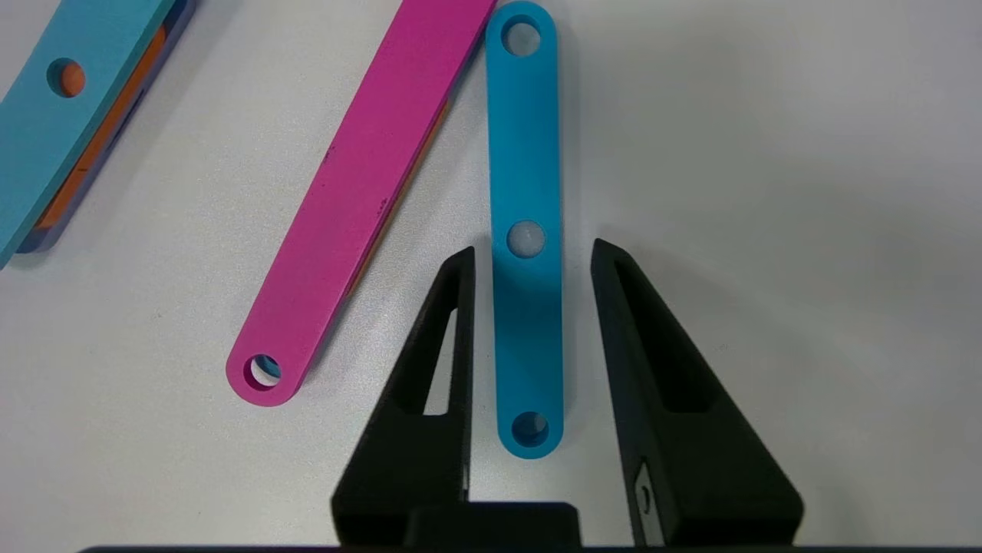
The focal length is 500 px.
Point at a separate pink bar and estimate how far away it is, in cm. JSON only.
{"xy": [438, 25], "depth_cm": 11.9}
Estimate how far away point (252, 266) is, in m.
0.137
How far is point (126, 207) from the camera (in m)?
0.136
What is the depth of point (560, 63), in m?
0.133
